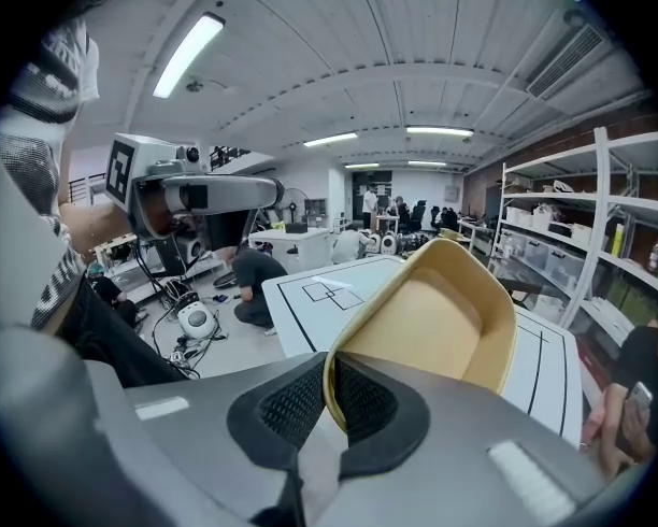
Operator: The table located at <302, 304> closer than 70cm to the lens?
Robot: yes
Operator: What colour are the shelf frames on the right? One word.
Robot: White
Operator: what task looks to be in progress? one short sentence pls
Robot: The gripper is holding a container by its rim above a table, probably to move or place it.
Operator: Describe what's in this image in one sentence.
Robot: A wrist-style camera view shows a black-tipped gripper holding a yellowish open container by its rim over a white table marked with black lines, in a busy workshop with shelves, equipment and several people.
